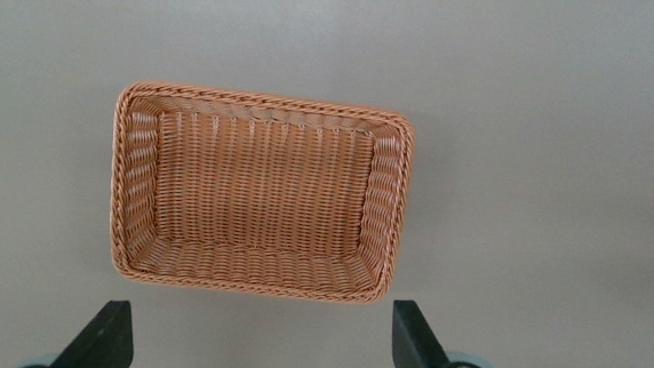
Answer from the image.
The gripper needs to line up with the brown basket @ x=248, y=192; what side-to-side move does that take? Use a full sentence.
The sideways correction needed to align the end effector with the brown basket @ x=248, y=192 is 0.046 m to the left.
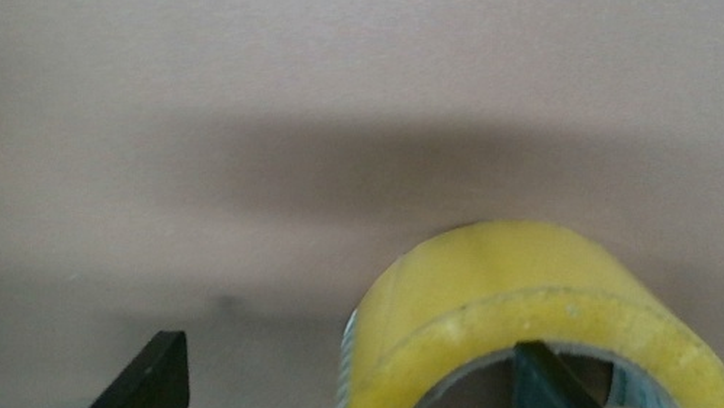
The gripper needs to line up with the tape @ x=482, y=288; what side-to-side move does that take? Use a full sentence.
The sideways correction needed to align the end effector with the tape @ x=482, y=288 is 0.032 m to the right.
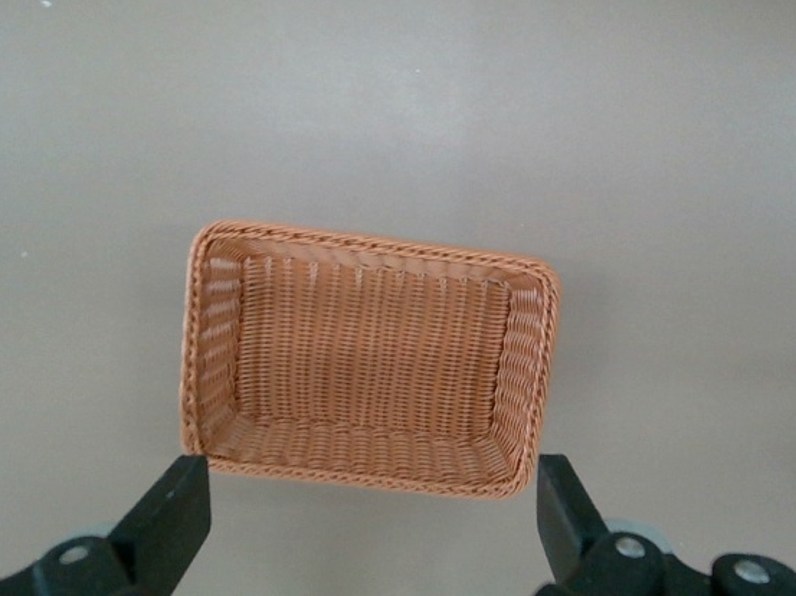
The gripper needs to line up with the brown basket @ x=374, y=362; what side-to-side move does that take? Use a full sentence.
The sideways correction needed to align the end effector with the brown basket @ x=374, y=362 is 0.027 m to the left.
